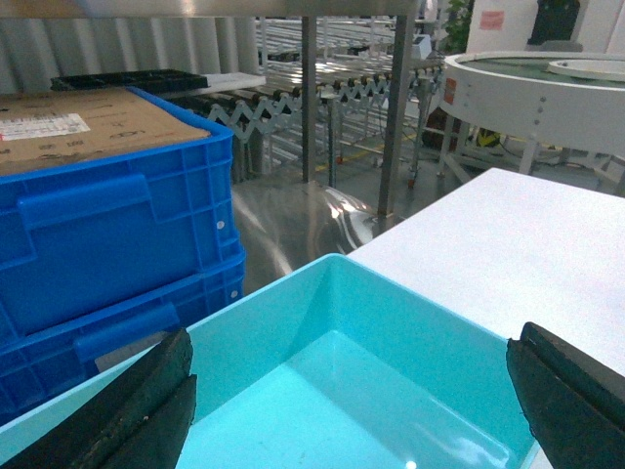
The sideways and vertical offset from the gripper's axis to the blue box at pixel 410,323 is 3.0 inches to the right and 7.1 inches down.
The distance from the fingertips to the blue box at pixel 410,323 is 11.2 inches.
